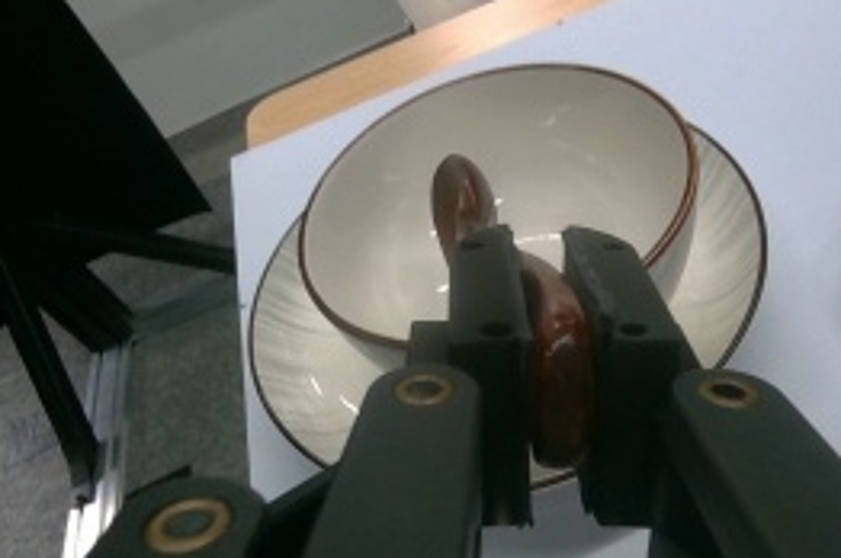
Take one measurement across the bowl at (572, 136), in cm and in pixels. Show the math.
Actual size ≈ 11.5 cm
Opposite edges: (301, 236), (694, 159)
Size in the image = √((694 - 301)² + (236 - 159)²) = 400 px
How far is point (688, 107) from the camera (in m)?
0.32
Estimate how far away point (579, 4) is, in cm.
44.2
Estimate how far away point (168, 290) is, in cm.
144.1
